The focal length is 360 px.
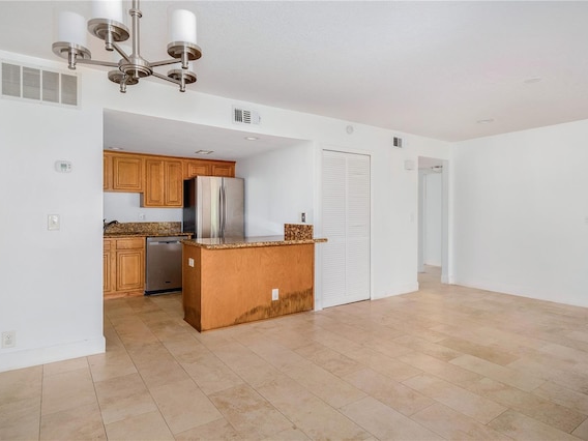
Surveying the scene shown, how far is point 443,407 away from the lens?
2.30m

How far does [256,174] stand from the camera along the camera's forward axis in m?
5.75

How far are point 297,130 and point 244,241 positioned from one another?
1498 mm

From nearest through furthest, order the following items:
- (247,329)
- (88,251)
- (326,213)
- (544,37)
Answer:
(544,37) < (88,251) < (247,329) < (326,213)

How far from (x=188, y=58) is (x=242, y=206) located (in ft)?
14.3

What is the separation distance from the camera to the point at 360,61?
2907mm

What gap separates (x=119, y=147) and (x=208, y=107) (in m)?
2.03

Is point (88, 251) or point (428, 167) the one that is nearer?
point (88, 251)

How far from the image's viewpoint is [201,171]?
6.17 m

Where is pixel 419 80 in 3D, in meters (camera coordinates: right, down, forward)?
(1.14, -1.27, 3.30)

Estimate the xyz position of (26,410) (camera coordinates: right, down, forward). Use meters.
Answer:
(-1.66, 1.18, 2.23)

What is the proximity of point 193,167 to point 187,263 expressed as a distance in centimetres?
246

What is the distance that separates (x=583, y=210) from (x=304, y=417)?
4.68 metres

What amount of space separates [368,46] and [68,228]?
9.13 feet

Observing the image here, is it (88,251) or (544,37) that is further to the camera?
(88,251)

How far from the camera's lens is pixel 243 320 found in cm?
396

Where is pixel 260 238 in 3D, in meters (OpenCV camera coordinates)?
(-0.43, 0.23, 4.61)

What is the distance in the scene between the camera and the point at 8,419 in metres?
2.13

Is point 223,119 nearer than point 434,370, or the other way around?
point 434,370

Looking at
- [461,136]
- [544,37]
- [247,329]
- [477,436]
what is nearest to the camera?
[477,436]

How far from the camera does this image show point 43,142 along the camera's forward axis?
2904mm

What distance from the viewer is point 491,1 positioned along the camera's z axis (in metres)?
2.09

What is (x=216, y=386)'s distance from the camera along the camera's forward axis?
2.55 m
